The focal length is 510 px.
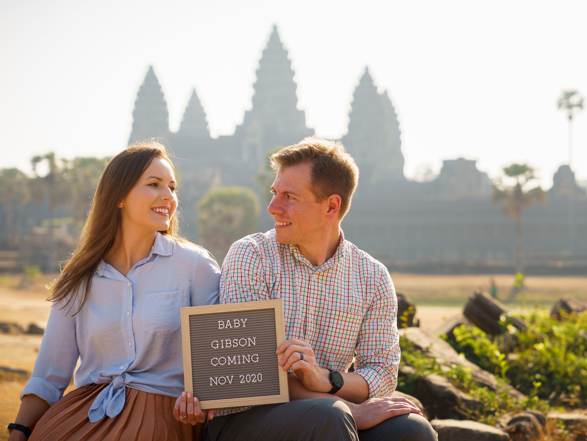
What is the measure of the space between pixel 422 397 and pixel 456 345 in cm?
216

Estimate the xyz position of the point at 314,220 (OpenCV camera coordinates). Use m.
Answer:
(0.10, 0.00, 2.48)

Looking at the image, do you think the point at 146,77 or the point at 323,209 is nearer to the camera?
the point at 323,209

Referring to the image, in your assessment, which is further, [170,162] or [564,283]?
[564,283]

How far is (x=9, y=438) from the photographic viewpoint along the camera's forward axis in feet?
7.51

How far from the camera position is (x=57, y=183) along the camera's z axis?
36.3 meters

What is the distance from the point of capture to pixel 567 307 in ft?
28.2

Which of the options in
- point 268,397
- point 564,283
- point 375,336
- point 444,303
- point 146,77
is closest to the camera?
point 268,397

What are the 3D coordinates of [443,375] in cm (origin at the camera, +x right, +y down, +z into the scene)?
(128, 132, 435)

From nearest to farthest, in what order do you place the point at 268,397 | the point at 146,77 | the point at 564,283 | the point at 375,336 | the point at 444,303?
the point at 268,397 < the point at 375,336 < the point at 444,303 < the point at 564,283 < the point at 146,77

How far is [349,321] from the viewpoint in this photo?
2439 mm

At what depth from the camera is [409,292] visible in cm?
2672

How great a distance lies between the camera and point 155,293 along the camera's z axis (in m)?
2.40

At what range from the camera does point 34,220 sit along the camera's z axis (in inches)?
2116

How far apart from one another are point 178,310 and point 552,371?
4.41 m

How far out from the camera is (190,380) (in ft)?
6.89

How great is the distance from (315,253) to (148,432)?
3.58 feet

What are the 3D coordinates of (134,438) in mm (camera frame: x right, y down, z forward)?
(-656, 899, 2107)

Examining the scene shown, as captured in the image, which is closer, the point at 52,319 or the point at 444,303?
the point at 52,319

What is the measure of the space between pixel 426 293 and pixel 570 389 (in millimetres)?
22445

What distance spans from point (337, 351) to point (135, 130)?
6981 centimetres

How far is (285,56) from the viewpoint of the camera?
63.6 m

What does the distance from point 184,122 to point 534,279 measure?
54.9m
